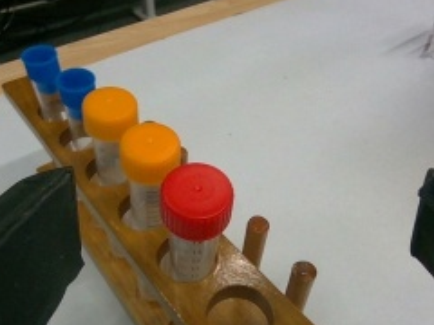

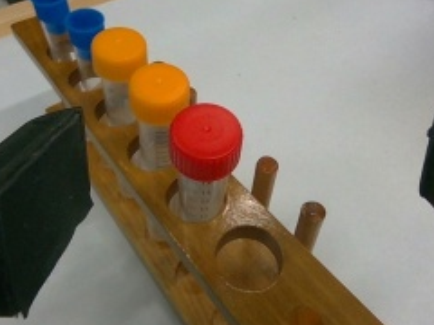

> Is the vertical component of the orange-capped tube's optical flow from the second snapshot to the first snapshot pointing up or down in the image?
Down.
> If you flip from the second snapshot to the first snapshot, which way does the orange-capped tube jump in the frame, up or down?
Down.
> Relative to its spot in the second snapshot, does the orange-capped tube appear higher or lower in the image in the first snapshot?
Lower.
